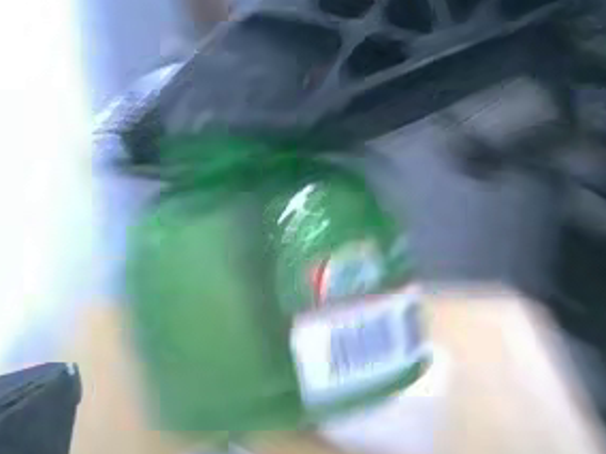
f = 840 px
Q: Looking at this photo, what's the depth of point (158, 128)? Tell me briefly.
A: About 120 millimetres from the camera.
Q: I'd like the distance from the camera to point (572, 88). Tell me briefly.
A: Maybe 156 millimetres.
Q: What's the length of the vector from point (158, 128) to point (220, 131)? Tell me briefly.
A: roughly 9 millimetres
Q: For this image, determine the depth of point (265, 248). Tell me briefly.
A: Approximately 119 millimetres.
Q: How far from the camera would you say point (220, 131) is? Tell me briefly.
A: 120 millimetres.
